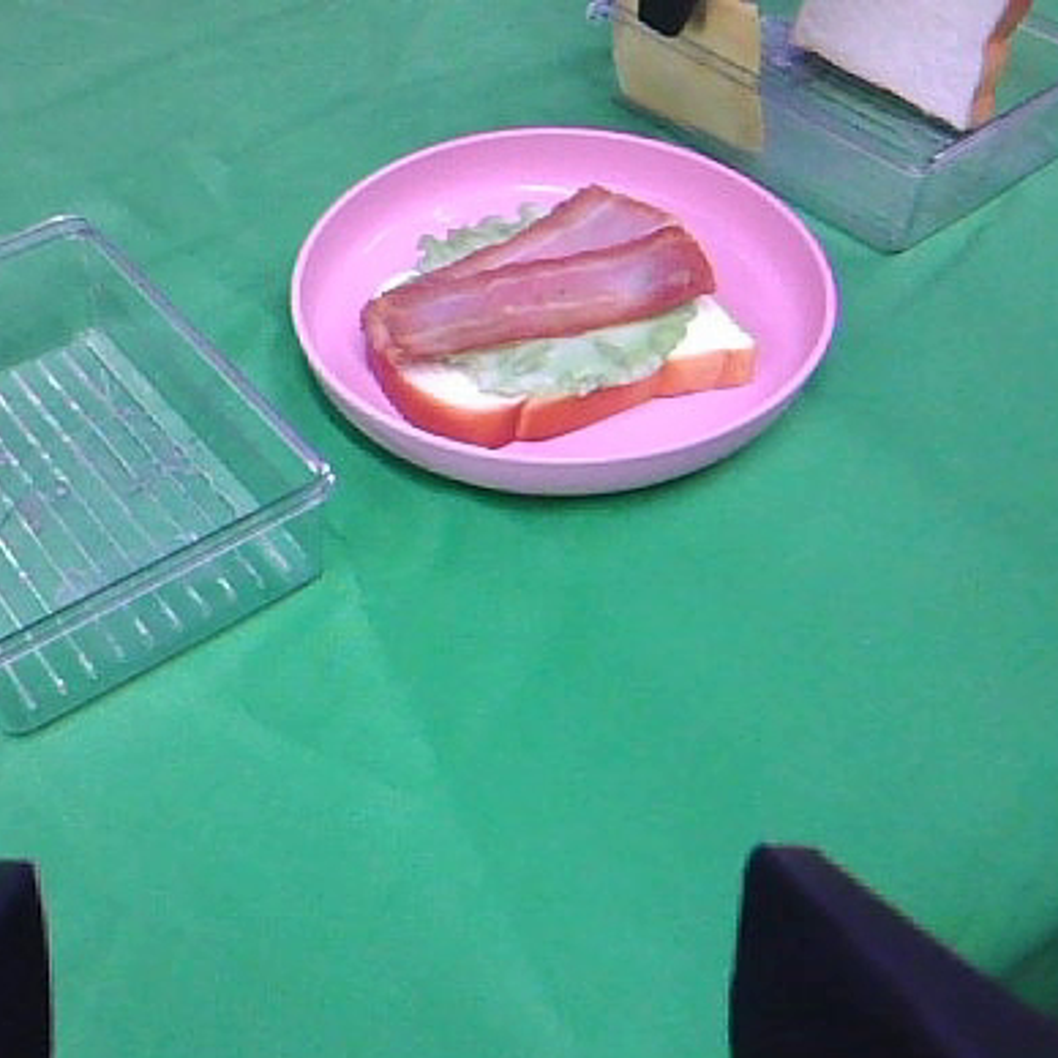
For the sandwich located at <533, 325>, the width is 137 millimeters.
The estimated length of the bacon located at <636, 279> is 136 millimeters.
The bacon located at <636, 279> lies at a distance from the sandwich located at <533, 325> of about 46 millimeters.
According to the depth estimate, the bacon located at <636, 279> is 521 millimeters from the camera.
